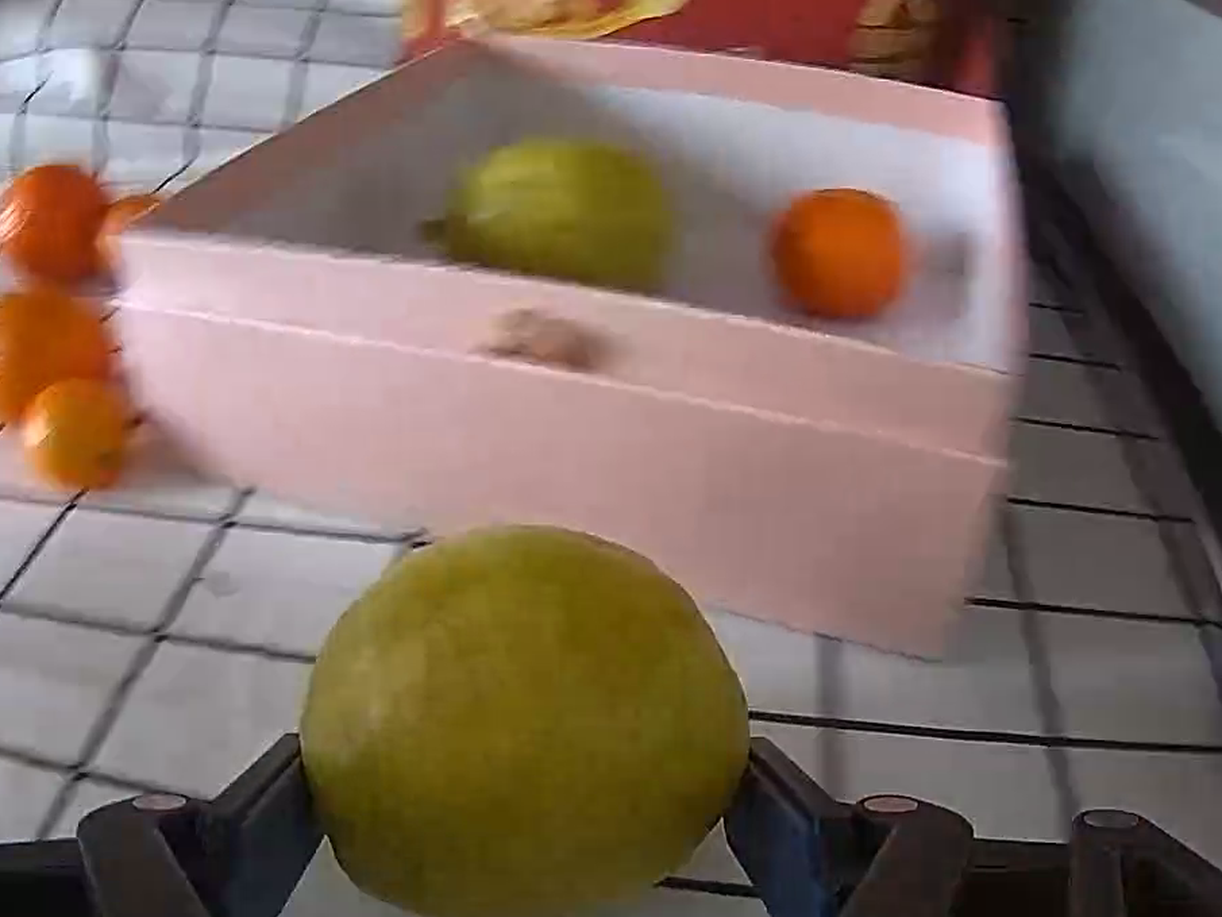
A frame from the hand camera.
> If the yellow-green fruit near column 525, row 728 is the reference, is the small orange near column 839, row 251 farther from the camera or closer?
Options: farther | closer
farther
> Left or right: which way does the yellow-green fruit near column 525, row 728 travel to reach the small orange near column 839, row 251 in this shot?
Options: right | left
right
> To put the small orange near column 839, row 251 where the similar green fruit near column 566, row 215 is, should it go right or left in the photo?
Options: left | right
left
> So in this shot, is the pink box near column 579, row 431 right or left of the small orange near column 839, row 251?
Options: right | left
left
> Hey, quick question: would the yellow-green fruit near column 525, row 728 be narrow enough for the gripper if the fingers open to 8 cm?
Options: Yes | No
Yes
> What depth direction, closer to the camera or farther from it, takes the pink box near column 579, row 431 to the small orange near column 839, row 251?
Options: closer | farther
farther
